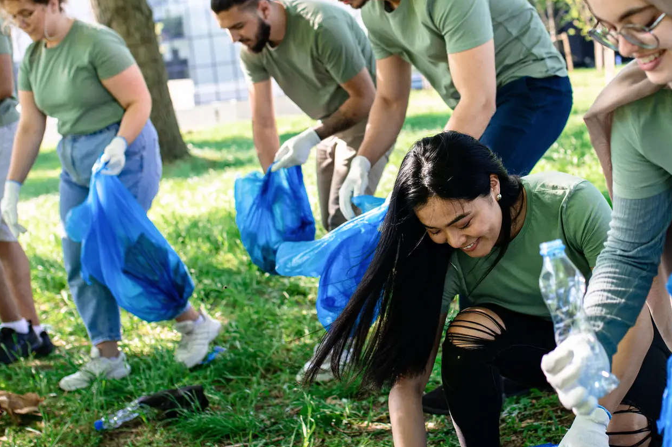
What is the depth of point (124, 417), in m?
2.988
